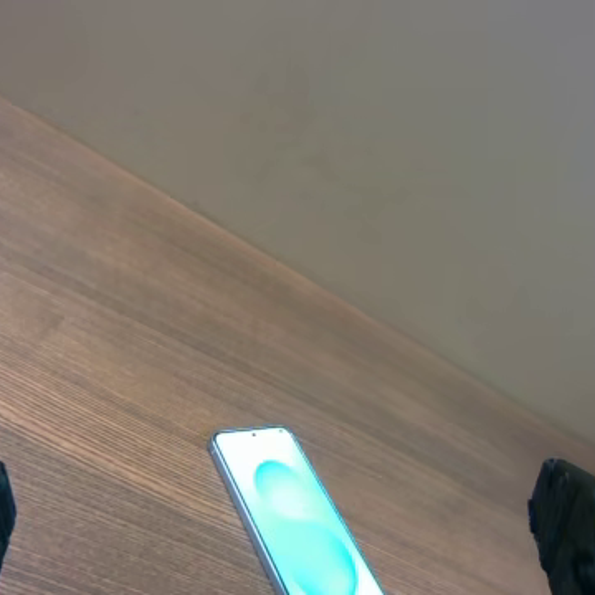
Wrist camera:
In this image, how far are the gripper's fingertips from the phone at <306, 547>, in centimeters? About 24.6 centimeters from the phone at <306, 547>.
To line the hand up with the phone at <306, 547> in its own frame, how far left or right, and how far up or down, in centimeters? Move the gripper 1.7 centimeters to the right and 19.7 centimeters down.
